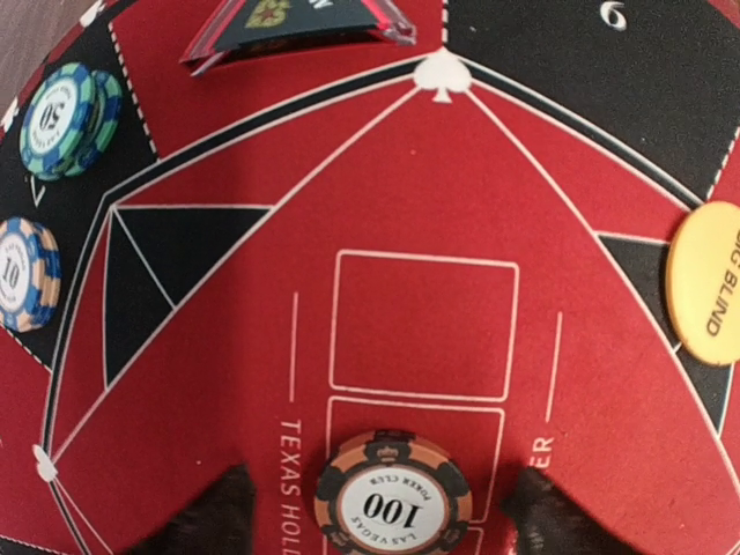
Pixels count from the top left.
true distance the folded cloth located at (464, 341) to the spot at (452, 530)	not found
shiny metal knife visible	no
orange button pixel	(708, 285)
